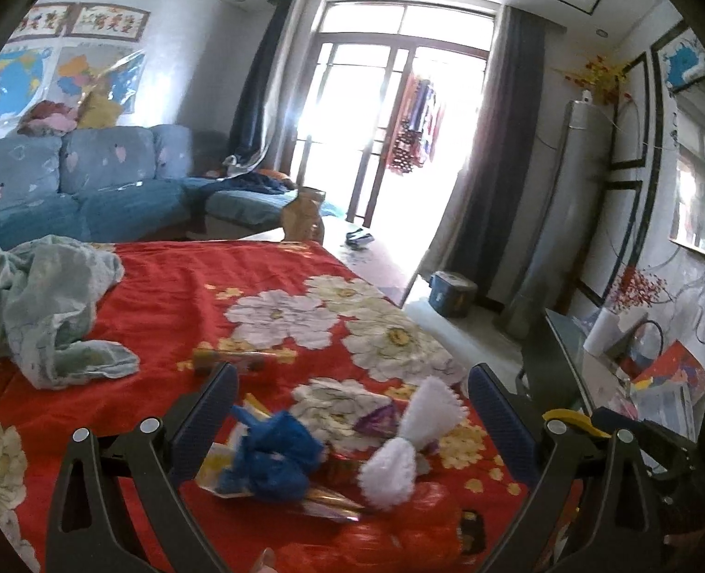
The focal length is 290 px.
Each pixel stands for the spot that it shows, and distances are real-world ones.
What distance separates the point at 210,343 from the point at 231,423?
0.119 m

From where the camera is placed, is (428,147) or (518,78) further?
(428,147)

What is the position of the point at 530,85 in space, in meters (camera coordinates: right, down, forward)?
(1.330, -1.507, 1.408)

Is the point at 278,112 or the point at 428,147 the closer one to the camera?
the point at 278,112

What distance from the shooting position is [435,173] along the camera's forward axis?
8.771 ft

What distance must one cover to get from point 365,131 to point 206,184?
1.449 metres

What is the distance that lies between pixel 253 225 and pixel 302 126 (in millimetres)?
1449

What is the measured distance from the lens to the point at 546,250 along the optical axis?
5.110 ft

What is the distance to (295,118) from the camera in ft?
8.020

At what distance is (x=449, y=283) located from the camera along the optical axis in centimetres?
182.1

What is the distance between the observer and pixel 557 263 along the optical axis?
5.043 feet

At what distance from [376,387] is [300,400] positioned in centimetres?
9.5

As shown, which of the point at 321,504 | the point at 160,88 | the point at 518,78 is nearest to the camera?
the point at 321,504

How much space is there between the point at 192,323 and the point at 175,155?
265.8 cm

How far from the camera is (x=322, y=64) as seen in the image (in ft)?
7.277

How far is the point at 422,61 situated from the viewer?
2155 mm

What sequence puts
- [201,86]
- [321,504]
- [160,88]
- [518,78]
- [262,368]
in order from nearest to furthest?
[321,504] → [262,368] → [518,78] → [160,88] → [201,86]

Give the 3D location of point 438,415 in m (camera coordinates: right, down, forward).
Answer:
(0.077, 0.116, 0.230)

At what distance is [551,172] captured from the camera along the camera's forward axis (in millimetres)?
1548

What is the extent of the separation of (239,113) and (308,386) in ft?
9.171

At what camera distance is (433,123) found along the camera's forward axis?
97.54 inches

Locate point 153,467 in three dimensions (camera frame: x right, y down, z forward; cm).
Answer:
(-4.6, 4.2, 4.4)

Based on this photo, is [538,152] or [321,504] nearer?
[321,504]
